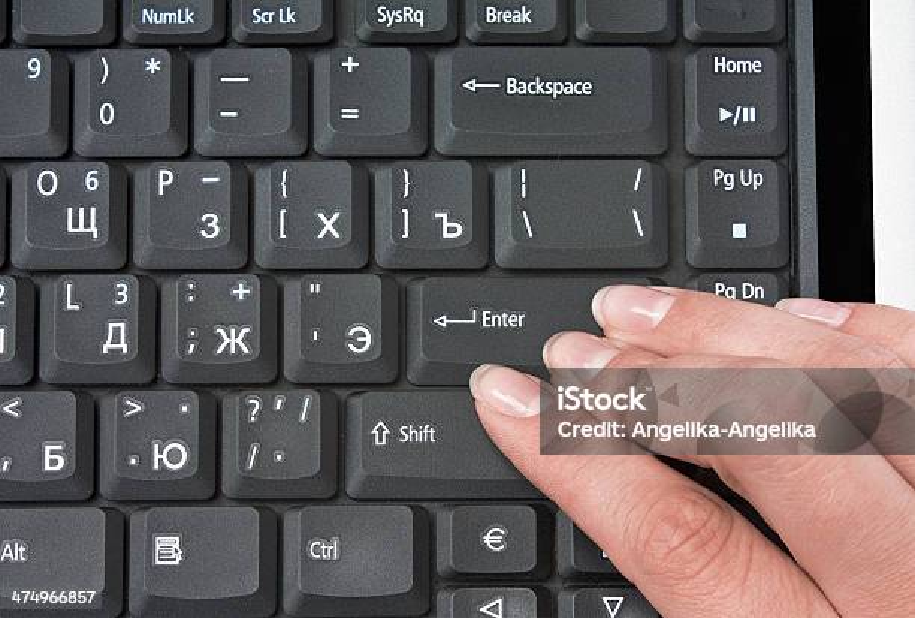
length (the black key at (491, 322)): 3.8cm
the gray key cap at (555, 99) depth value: 29.0cm
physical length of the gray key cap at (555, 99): 3.6cm
